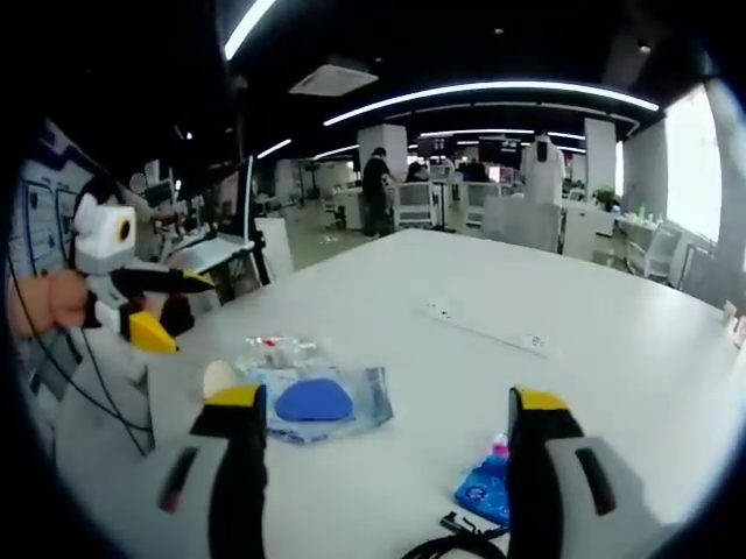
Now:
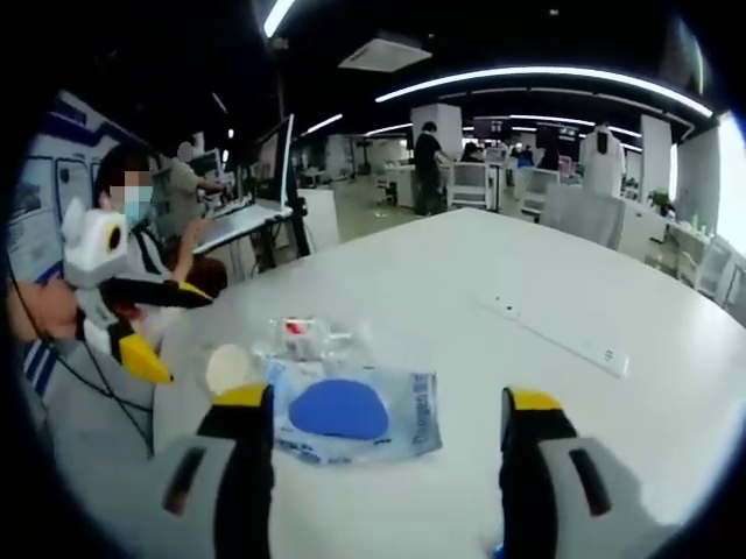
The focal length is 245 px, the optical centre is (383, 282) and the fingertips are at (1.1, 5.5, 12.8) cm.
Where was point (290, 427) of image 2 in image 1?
[277, 419]
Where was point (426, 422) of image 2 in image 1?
[380, 401]
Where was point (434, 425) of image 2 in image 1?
[386, 402]
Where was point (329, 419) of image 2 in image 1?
[307, 409]
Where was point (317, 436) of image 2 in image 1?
[299, 422]
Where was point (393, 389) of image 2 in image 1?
[353, 381]
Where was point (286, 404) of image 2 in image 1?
[272, 402]
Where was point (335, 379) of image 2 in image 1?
[307, 379]
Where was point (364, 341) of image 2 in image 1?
[326, 350]
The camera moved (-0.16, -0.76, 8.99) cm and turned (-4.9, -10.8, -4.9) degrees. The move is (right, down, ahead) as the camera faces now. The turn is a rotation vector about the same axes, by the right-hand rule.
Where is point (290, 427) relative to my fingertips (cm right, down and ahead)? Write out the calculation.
In image 1: (277, 419)
Lens distortion: large, but it mostly cancels out here
With the camera's turn undone = (277, 419) rotated by (4.9, 10.8, 4.9) degrees = (322, 379)
Parallax in y = 379 - 427 = -48 px
Pixels from centre = 379 - 282 = 97 px
Depth = (focal length * move down - pixels from centre * move ahead) / parallax = (245 * (-0.76) - 97 * 8.99) / (-48) = (-186.2 - 872.03) / (-48) = -1058.23 / (-48) = 22.0 cm
Right of the camera ~ -10.2 cm
Down from the camera ~ 15.9 cm
From the fingertips = (right, down, depth) - fingertips = (-10.2, 15.9, 22.0) - (1.1, 5.5, 12.8) = (-11.3, 10.4, 9.2) cm
Would the fingertips close on that exact spot? no
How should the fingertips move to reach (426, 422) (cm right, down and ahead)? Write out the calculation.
In image 1: (380, 401)
Lens distortion: too large to triangulate
Estimated depth ~ 20.7 cm
Right of the camera ~ 4.1 cm
Down from the camera ~ 13.5 cm
From the fingertips = (right, down, depth) - fingertips = (4.1, 13.5, 20.7) - (1.1, 5.5, 12.8) = (3.0, 8.0, 7.9) cm
Would the fingertips close on that exact spot? no
